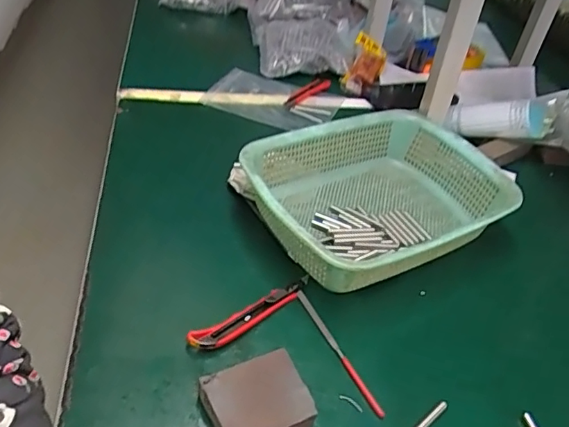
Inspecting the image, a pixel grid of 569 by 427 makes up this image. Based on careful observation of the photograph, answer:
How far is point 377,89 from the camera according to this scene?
100.2 centimetres

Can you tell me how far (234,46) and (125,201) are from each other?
23.32 inches

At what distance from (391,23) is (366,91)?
0.679 ft

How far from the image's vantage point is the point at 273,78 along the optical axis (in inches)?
38.39

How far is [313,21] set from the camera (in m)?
1.060

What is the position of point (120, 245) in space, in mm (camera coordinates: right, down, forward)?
(-184, 35, 606)

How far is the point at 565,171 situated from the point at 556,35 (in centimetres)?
60.1

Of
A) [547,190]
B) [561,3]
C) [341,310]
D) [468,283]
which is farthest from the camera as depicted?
[561,3]

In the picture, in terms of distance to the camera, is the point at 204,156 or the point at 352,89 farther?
the point at 352,89

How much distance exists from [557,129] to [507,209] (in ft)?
1.054

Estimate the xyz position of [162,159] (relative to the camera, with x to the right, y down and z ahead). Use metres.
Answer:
(-0.170, -0.074, 0.750)

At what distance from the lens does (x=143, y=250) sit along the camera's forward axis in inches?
23.91

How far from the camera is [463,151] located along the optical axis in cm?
72.3

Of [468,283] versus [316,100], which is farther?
[316,100]

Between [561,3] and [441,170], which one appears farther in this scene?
[561,3]

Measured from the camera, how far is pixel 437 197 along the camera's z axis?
29.24 inches

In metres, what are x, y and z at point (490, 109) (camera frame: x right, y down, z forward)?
(0.316, -0.159, 0.832)

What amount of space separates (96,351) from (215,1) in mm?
940

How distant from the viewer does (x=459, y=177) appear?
0.729m

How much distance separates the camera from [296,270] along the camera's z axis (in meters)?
0.596

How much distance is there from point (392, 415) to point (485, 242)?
0.296 metres

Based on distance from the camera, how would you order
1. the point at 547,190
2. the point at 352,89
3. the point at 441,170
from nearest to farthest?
1. the point at 441,170
2. the point at 547,190
3. the point at 352,89

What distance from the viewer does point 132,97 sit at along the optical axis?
2.773ft
